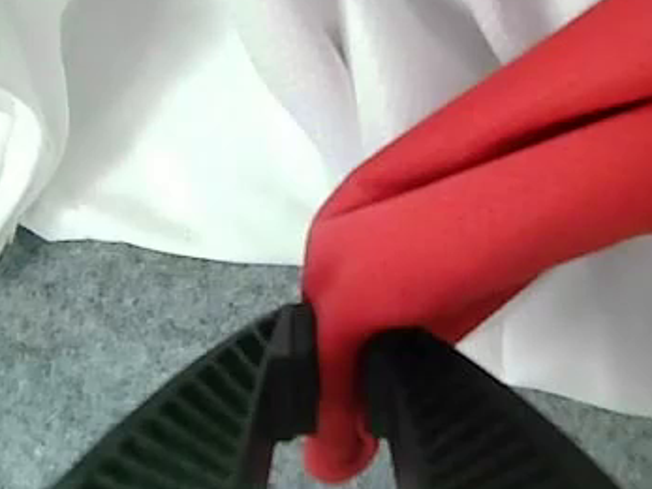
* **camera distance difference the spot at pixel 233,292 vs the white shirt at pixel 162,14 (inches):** 1.0
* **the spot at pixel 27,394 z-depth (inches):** 8.1
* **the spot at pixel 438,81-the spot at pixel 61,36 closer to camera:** spot at pixel 438,81
